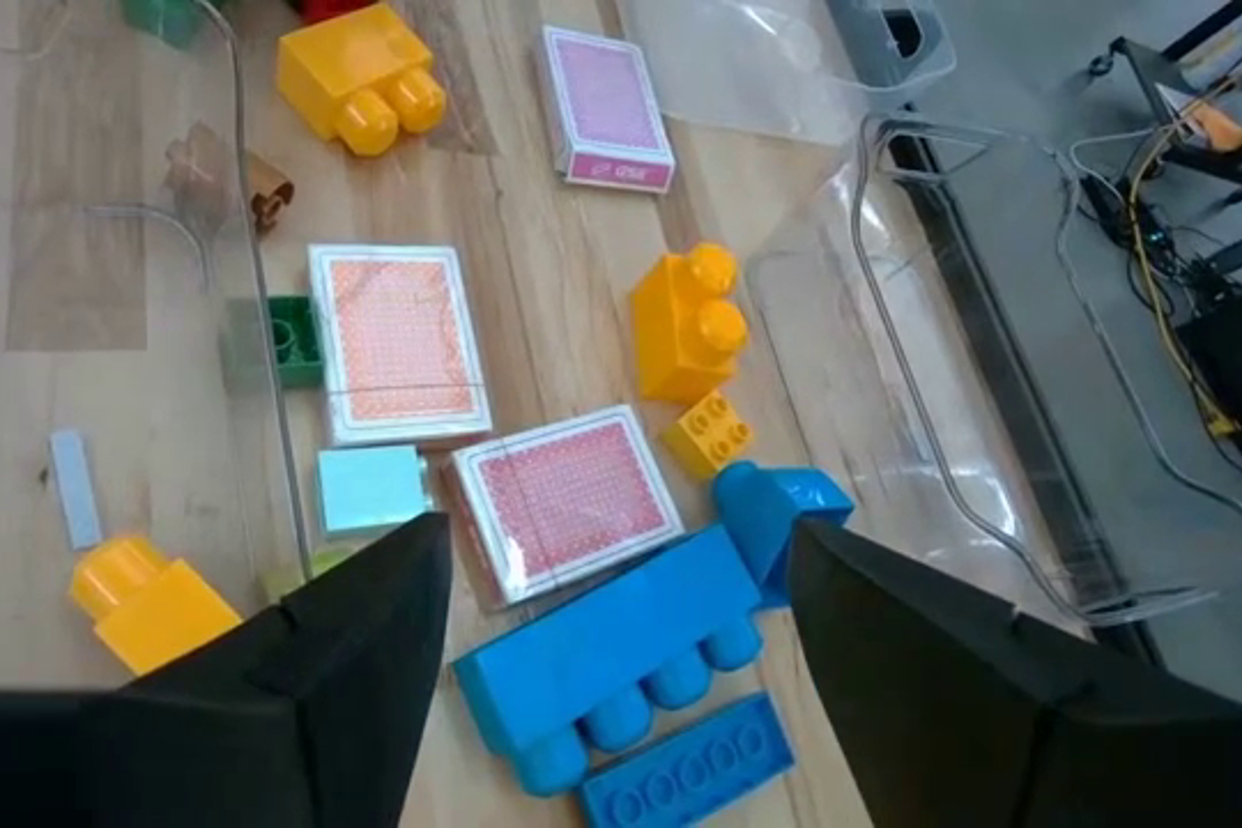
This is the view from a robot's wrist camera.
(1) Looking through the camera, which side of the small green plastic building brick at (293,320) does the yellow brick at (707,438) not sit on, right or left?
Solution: left
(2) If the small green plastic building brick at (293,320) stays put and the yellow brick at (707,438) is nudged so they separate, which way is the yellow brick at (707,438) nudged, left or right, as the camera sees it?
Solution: right
